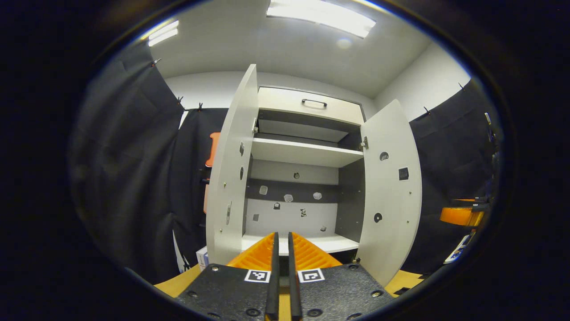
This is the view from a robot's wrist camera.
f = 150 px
What is the depth value of the cabinet @ column 307, row 104? Round it.

57cm

Which lies at a shorter distance from the camera: pixel column 373, row 188 or pixel column 357, row 159?

pixel column 373, row 188

How much extra depth does pixel column 199, row 89 have over pixel column 260, row 155? Round it.

79cm

Pixel column 380, row 88 is how far from the camera? Round it.

167cm

camera distance: pixel column 283, row 228 less than pixel column 187, row 96? Reply YES or NO.

YES

Not the pixel distance, the real one: how far is the cabinet @ column 307, row 104 from pixel column 260, row 155? Round it.

35cm

